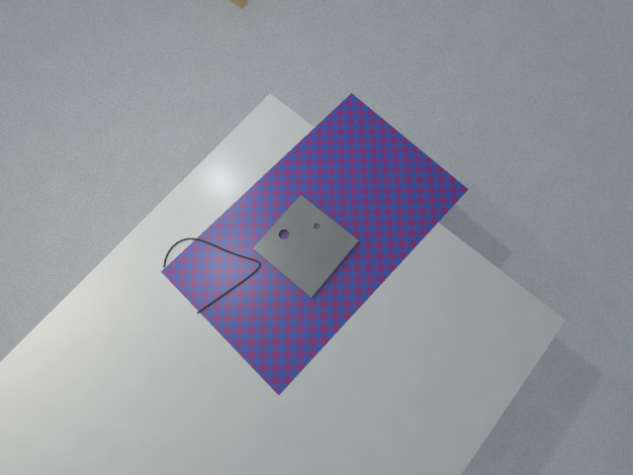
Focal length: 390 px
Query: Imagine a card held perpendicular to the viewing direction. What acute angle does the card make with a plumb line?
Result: about 76°
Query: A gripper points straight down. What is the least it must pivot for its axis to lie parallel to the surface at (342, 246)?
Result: about 90°
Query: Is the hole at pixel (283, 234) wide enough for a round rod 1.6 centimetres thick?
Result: yes
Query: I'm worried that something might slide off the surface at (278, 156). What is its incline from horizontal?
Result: about 0°
